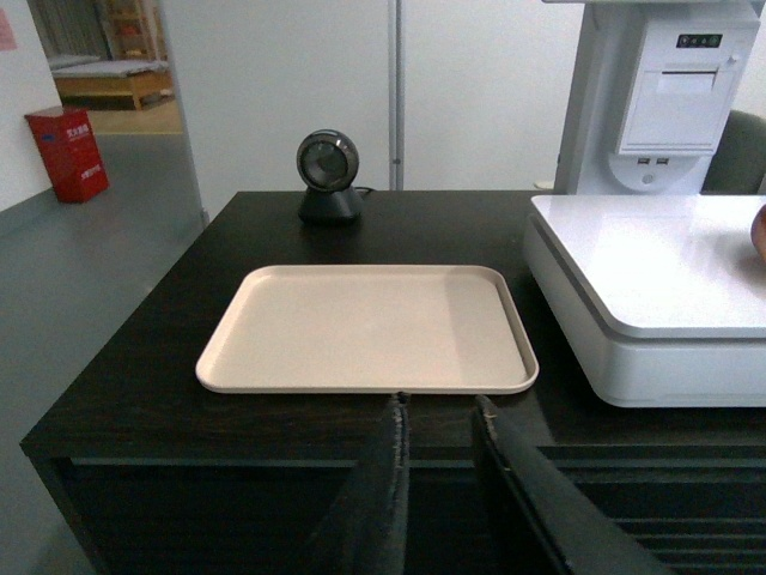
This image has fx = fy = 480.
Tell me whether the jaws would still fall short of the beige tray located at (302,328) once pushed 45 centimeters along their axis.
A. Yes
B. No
B
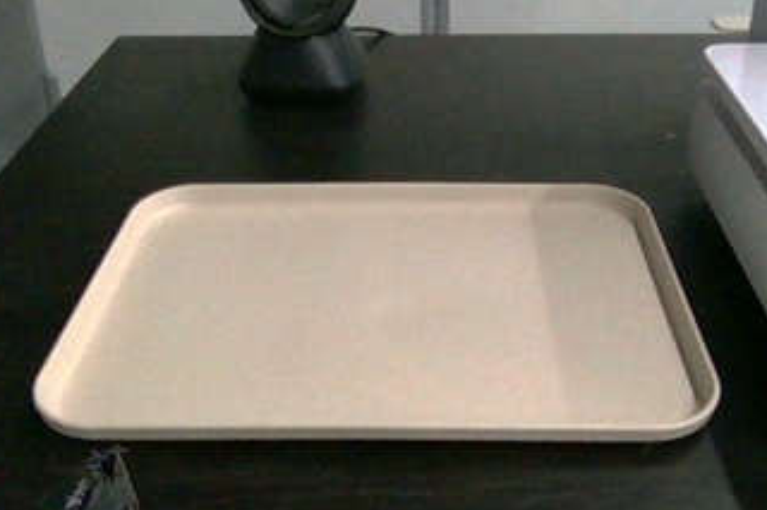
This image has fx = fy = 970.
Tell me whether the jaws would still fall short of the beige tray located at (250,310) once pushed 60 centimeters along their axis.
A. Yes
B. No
B
